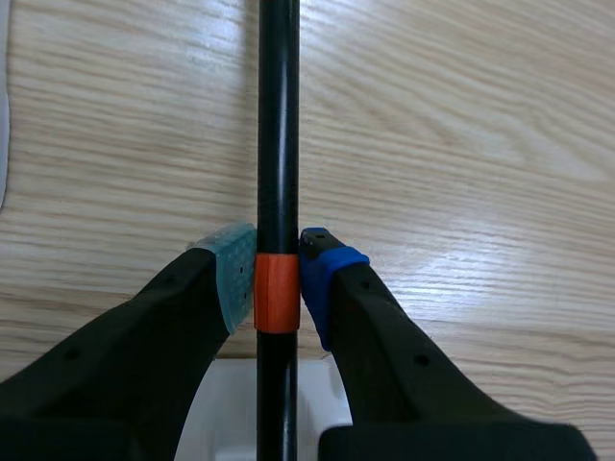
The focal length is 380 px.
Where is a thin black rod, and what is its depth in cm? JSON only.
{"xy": [278, 144], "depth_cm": 10.7}
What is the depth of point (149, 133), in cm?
12.7
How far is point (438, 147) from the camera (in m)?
0.162
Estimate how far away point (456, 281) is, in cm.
17.7
